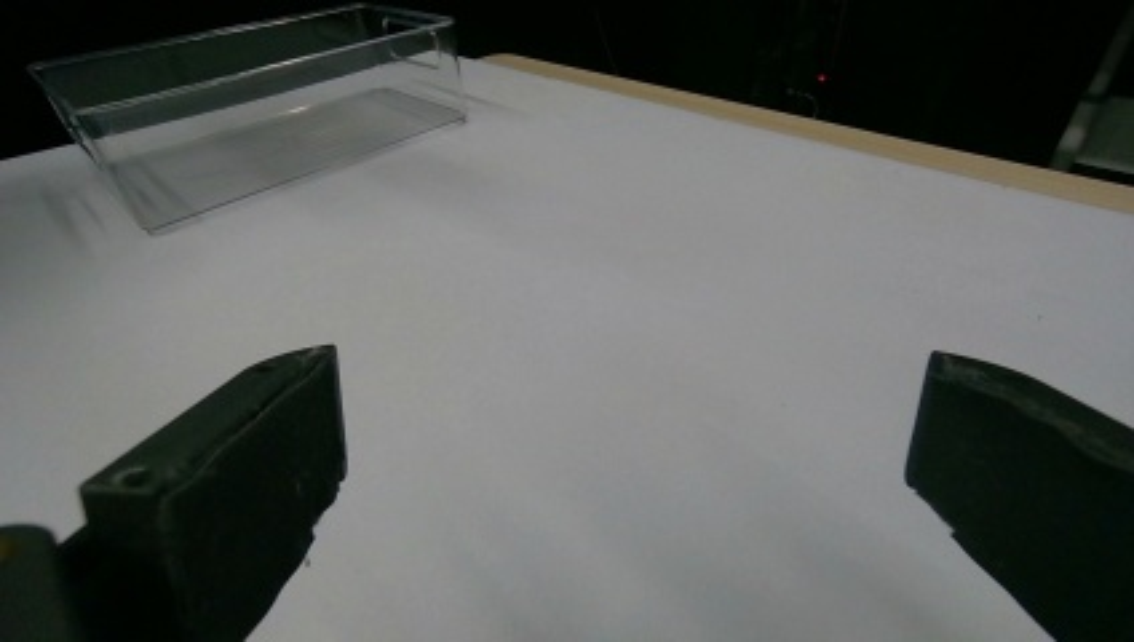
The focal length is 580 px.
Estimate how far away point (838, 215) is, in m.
0.32
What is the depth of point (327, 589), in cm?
17.1
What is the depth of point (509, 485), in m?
0.20
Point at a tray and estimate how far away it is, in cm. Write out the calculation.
Location: (252, 111)
Opposite edges: (86, 149), (459, 77)
Size in the image = √((459 - 86)² + (149 - 77)²) = 380 px
Actual size ≈ 25.2 cm
Depth = focal length × actual size / size in the image = 580 × 25.2 / 380 = 38.5 cm
